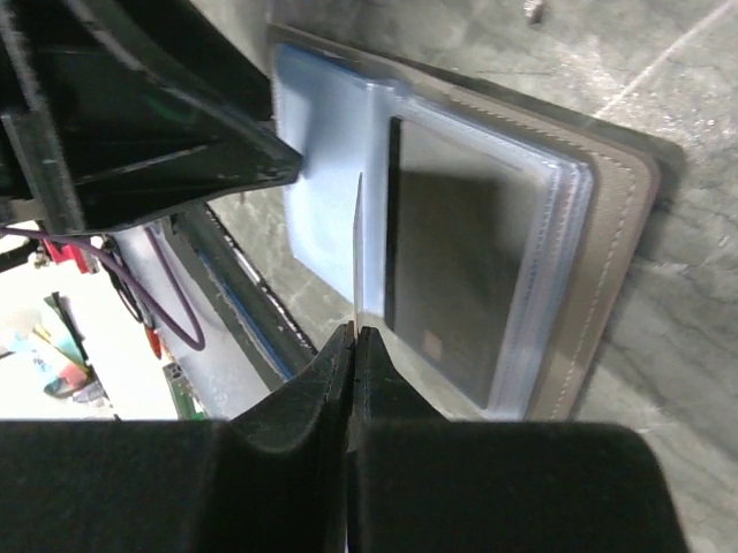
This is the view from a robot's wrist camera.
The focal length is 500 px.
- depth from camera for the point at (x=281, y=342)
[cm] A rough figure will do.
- 35 centimetres
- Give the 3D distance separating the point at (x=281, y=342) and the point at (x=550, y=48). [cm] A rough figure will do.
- 28 centimetres
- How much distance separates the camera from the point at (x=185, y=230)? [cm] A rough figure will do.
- 44 centimetres
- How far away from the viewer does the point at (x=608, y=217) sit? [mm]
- 113 millimetres
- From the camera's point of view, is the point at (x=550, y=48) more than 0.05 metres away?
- Yes
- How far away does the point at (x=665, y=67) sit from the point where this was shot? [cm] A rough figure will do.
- 10 centimetres
